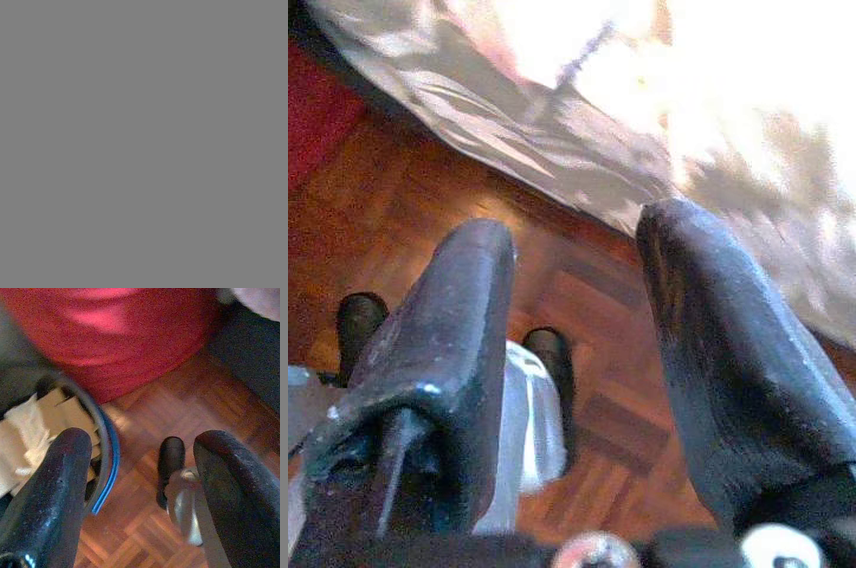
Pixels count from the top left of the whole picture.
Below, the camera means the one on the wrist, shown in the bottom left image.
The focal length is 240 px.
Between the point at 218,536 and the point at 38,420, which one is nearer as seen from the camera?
the point at 218,536

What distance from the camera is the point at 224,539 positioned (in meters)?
0.079

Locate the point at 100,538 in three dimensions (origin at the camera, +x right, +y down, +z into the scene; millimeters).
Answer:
(-108, 296, 617)

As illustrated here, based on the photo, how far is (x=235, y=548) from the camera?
0.072 m

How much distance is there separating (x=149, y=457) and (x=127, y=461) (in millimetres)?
62

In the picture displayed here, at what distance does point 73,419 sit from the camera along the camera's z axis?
442 mm

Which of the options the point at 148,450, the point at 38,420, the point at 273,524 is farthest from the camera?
the point at 148,450

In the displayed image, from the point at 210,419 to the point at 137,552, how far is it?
1.361ft

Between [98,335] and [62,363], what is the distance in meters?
0.091

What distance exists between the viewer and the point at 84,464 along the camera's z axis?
0.084 meters

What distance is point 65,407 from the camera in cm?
43.6

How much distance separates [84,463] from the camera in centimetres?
8.5

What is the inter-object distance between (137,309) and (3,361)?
24.2 cm

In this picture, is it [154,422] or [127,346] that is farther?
[154,422]

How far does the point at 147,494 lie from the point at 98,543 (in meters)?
0.185

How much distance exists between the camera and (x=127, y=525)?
0.626 m

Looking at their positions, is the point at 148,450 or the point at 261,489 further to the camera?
the point at 148,450

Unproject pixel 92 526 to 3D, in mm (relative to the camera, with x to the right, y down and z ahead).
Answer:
(-130, 264, 616)

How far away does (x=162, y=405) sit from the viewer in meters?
0.647

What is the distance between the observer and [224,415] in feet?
2.177

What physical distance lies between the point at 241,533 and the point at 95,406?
0.346 meters

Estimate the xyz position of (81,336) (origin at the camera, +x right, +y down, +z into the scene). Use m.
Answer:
(-0.078, -0.120, 0.301)

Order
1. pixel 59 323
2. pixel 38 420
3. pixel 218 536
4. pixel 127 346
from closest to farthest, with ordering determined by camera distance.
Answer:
1. pixel 218 536
2. pixel 59 323
3. pixel 127 346
4. pixel 38 420
